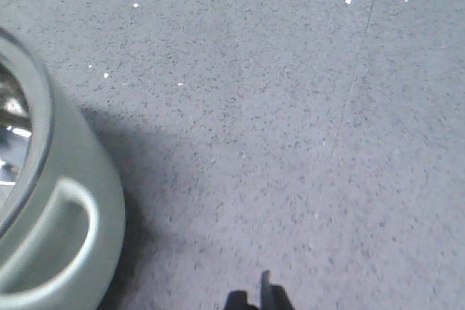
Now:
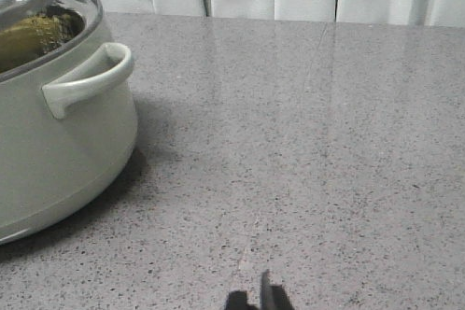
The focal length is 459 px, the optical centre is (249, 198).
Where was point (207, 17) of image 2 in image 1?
out of view
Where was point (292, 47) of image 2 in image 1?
[331, 27]
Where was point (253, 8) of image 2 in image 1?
out of view
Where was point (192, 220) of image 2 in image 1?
out of view
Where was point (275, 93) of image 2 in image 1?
[306, 125]
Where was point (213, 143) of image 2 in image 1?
[223, 221]
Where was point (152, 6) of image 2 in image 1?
out of view
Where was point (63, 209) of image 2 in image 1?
out of view
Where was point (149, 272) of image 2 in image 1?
out of view
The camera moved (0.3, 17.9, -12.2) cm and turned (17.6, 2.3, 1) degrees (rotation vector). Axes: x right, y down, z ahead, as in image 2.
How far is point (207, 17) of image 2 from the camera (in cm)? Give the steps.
Same point in image 1: out of view, so can't triangulate
Estimated depth ≈ 71.4 cm
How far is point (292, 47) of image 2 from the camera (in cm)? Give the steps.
Same point in image 1: (331, 27)
Lens distortion: small
With the camera's turn undone = (331, 27) rotated by (-17.6, -2.3, -1) degrees = (306, 175)
Disparity in y = 175 - 47 = 128 px
Pixels from centre = 175 - 198 = -23 px
Depth = (focal length · move down - pixels from centre · move ahead) / disparity = (459 · 17.9 - (-23) · (-12.2)) / 128 = (8216.1 - 280.6) / 128 = 7935.5 / 128 = 62.0 cm
